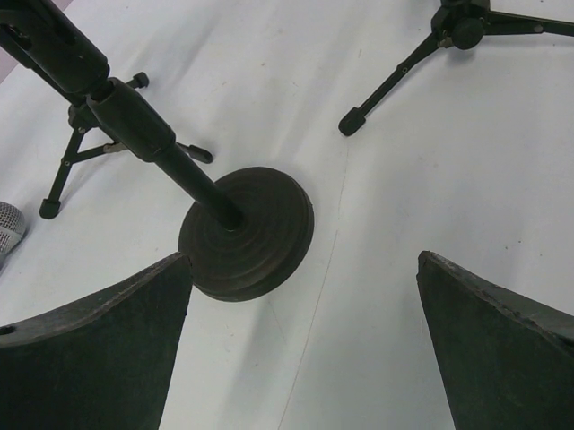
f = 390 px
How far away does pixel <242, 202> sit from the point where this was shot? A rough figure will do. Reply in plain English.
I'd say 12 inches.

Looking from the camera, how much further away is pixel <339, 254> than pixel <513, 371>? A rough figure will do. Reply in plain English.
Pixel <339, 254> sits 7 inches further back.

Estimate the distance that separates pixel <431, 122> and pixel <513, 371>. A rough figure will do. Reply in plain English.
Somewhere around 10 inches.

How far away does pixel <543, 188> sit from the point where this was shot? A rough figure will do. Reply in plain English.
Estimated at 9 inches.

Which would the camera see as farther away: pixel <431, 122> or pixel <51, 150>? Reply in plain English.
Pixel <51, 150> lies farther out.

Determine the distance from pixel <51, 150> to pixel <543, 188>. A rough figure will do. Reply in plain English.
Estimated: 21 inches.

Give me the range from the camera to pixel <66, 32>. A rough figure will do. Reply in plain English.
Its depth is about 6 inches.

